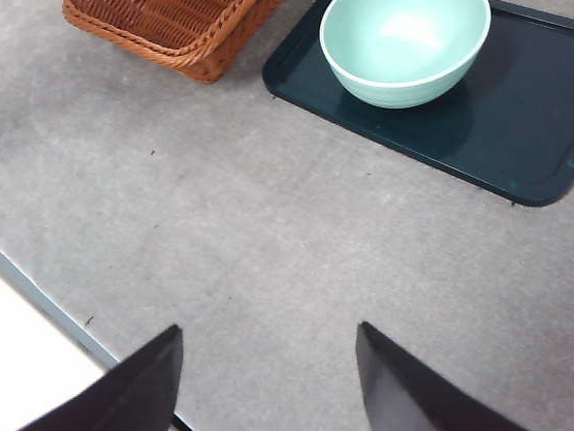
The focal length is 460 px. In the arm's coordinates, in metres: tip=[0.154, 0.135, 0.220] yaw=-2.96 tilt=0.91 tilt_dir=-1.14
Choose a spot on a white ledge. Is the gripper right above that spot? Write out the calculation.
White ledge: at (2, 363)
Spot straight below the gripper: (361, 422)
Offset right in the picture ~ -0.281 m
Offset up in the picture ~ 0.048 m
Picture right, in the arm's axes = (cos(yaw), sin(yaw)) = (cos(-2.96), sin(-2.96)) = (-0.984, -0.181)
Picture up, in the arm's axes = (-sin(yaw), cos(yaw)) = (0.181, -0.984)
Move = offset right * picture right + offset up * picture up = -0.281 * (-0.984, -0.181) + 0.048 * (0.181, -0.984) = (0.285, 0.004) m
New position = tip + move = (0.154, 0.135) + (0.285, 0.004) = (0.439, 0.139) m
Distance to move = sqrt(0.285**2 + 0.004**2) = 0.285 m
Lined up (within 0.02 m)? 0.285 >= 0.02, so no
